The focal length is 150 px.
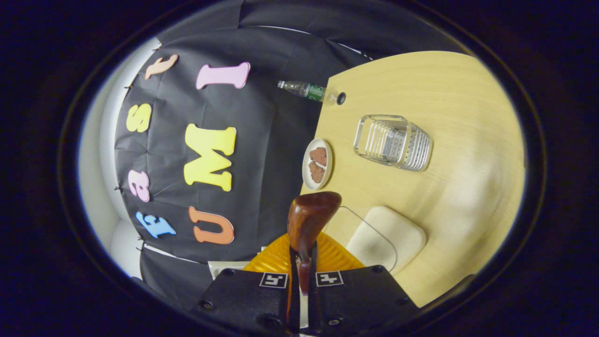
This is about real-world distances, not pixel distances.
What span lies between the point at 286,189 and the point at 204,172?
1.540 feet

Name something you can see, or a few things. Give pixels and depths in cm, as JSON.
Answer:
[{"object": "wooden spoon", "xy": [309, 220], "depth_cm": 8.7}, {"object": "plate", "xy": [318, 164], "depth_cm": 58.8}, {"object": "bottle", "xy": [304, 90], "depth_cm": 45.9}, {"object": "chopstick holder", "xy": [393, 142], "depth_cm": 25.2}]

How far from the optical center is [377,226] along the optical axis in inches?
10.24

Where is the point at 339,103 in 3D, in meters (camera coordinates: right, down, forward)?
(0.138, -0.277, 0.479)

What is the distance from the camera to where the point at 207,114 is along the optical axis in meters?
0.622

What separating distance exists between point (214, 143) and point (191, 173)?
0.780 ft

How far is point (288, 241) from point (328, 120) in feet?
1.795

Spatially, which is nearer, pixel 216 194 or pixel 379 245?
pixel 379 245

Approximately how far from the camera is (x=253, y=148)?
71.8 centimetres

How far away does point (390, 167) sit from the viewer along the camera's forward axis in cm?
27.2

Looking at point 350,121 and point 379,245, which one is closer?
point 379,245

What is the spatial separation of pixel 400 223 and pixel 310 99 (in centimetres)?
72.0

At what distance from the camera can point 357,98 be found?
38.4 cm

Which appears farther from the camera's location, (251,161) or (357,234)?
(251,161)

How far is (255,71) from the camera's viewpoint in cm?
58.4

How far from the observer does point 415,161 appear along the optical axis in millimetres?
189

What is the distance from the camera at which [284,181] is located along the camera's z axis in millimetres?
794

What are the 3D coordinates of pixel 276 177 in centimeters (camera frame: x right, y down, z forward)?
(-12.4, 3.5, 78.0)
